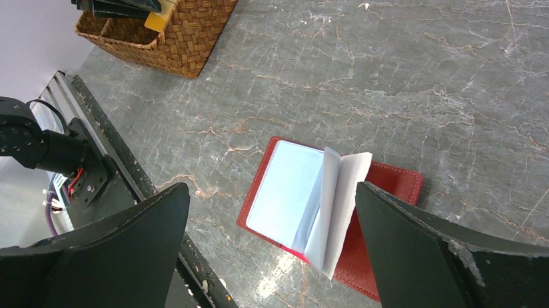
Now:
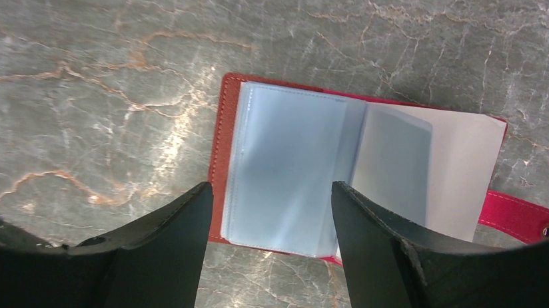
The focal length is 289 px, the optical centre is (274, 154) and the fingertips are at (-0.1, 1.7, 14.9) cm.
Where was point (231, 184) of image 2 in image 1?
[257, 194]
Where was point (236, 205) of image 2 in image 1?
[256, 206]
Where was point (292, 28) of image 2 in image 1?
[310, 118]
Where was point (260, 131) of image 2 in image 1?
[278, 165]
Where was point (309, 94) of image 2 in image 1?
[306, 148]
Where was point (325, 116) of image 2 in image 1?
[312, 161]
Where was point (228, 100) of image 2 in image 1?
[270, 149]
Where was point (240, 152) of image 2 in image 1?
[266, 176]
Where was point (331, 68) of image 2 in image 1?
[326, 139]
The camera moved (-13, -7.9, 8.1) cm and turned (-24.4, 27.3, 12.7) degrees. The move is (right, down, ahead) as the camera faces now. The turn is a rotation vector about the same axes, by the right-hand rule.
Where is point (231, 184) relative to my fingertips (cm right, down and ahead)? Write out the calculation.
Match in image 1: (257, 194)
Lens distortion: small
Without the rotation = (257, 194) rotated by (24.4, -27.3, -12.7) degrees = (95, 85)
Shift in x = 95 - 231 = -136 px
Pixels from centre = 95 - 274 = -179 px
Depth = (focal length * move right - pixels from centre * move ahead) / shift = (289 * (-13) - (-179) * 8.1) / (-136) = (-3757 - (-1449.9)) / (-136) = -2307.1 / (-136) = 17.0 cm
Right of the camera = (x - centre x) * depth / focal length = (231 - 274) * 17.0 / 289 = -2.5 cm
Down from the camera = (y - centre y) * depth / focal length = (184 - 154) * 17.0 / 289 = 1.8 cm
From the fingertips = (right, down, depth) - fingertips = (-2.5, 1.8, 17.0) - (-0.1, 1.7, 14.9) = (-2.4, 0.1, 2.1) cm
Between the fingers? maybe
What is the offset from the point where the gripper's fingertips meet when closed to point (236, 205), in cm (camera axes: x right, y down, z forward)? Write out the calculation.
Match in image 1: (256, 206)
Lens distortion: small
Without the rotation = (256, 206) rotated by (24.4, -27.3, -12.7) degrees = (99, 99)
Shift in x = 99 - 236 = -137 px
Pixels from centre = 99 - 274 = -175 px
Depth = (focal length * move right - pixels from centre * move ahead) / shift = (289 * (-13) - (-175) * 8.1) / (-137) = (-3757 - (-1417.5)) / (-137) = -2339.5 / (-137) = 17.1 cm
Right of the camera = (x - centre x) * depth / focal length = (236 - 274) * 17.1 / 289 = -2.2 cm
Down from the camera = (y - centre y) * depth / focal length = (205 - 154) * 17.1 / 289 = 3.0 cm
From the fingertips = (right, down, depth) - fingertips = (-2.2, 3.0, 17.1) - (-0.1, 1.7, 14.9) = (-2.1, 1.3, 2.2) cm
Between the fingers? no
